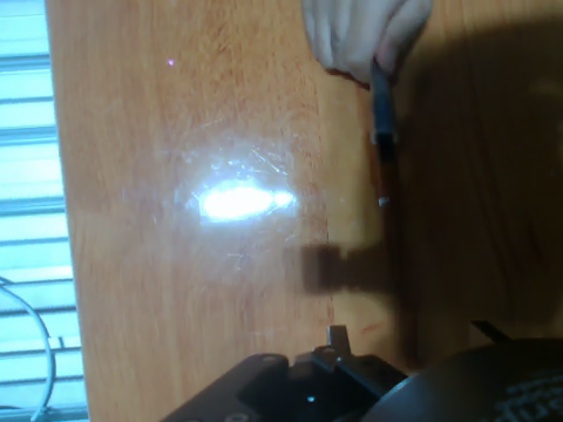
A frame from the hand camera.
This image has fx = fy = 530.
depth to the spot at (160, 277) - 35.2 centimeters
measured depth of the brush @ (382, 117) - 33.2 centimeters
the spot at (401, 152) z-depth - 34.3 centimeters
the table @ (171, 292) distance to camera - 35.3 centimeters
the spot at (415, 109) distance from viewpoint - 34.1 centimeters
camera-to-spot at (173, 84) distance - 34.5 centimeters
